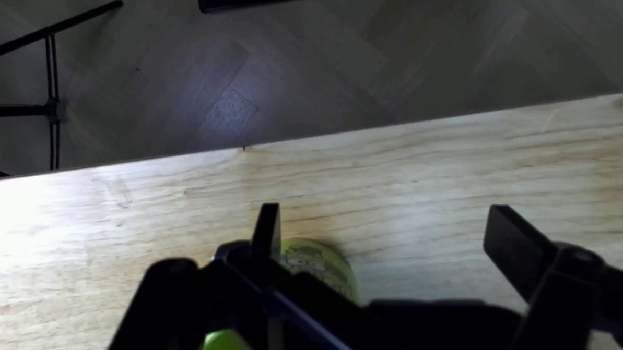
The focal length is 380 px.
[request] Which has more distance from the camera: the surface at (10, 58) or the surface at (55, 308)?
[reply] the surface at (10, 58)
[request] How far back is the surface at (465, 66) relative to the surface at (104, 184), as seen by the camera?
[reply] roughly 63.4 centimeters
[request] Now determine: the surface at (181, 208) or the surface at (295, 54), which is farther from the camera?
[reply] the surface at (295, 54)
[request] The surface at (295, 54) and the surface at (104, 184): distance?
[reply] roughly 71.5 centimeters
[request] What distance separates the surface at (302, 192) from the camera?
[reply] roughly 24.8 centimeters
[request] In the actual world, the surface at (55, 308) is how far from the surface at (181, 208)?
[reply] roughly 11.9 centimeters
